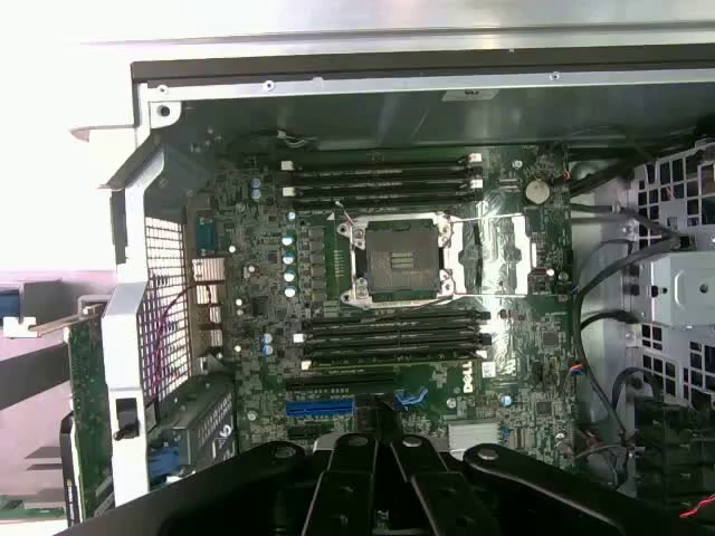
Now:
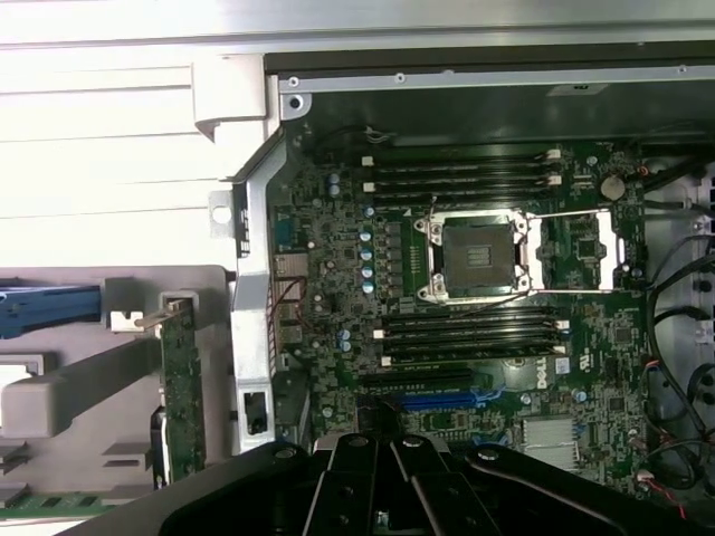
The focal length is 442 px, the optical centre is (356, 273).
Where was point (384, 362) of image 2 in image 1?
[304, 366]
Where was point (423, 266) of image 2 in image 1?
[347, 270]
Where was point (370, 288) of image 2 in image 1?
[292, 292]
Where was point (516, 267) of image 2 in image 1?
[441, 271]
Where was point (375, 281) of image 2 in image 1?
[299, 285]
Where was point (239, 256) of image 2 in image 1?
[121, 262]
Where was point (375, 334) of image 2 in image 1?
[295, 338]
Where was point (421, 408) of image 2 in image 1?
[346, 411]
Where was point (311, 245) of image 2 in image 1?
[232, 249]
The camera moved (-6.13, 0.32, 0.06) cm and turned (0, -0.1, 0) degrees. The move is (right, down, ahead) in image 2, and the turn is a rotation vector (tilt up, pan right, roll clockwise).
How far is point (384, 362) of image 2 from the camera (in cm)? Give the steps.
Same point in image 1: (304, 366)
Lens distortion: small
Without the rotation = (304, 366) rotated by (0, 0.1, 0) degrees = (305, 366)
Disparity in x = 305 - 384 = -79 px
Pixels from centre = 305 - 356 = -51 px
Depth = (focal length × move right - pixels from centre × move ahead) / disparity = (442 × (-6.13) - (-51) × 0.06) / (-79) = (-2709.46 - (-3.06)) / (-79) = -2706.4 / (-79) = 34.3 cm
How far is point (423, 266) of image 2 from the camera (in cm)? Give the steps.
Same point in image 1: (347, 270)
Lens distortion: small
Without the rotation = (347, 270) rotated by (0, 0.1, 0) degrees = (348, 270)
Disparity in x = 348 - 423 = -75 px
Pixels from centre = 348 - 356 = -8 px
Depth = (focal length × move right - pixels from centre × move ahead) / disparity = (442 × (-6.13) - (-8) × 0.06) / (-75) = (-2709.46 - (-0.48)) / (-75) = -2708.98 / (-75) = 36.1 cm
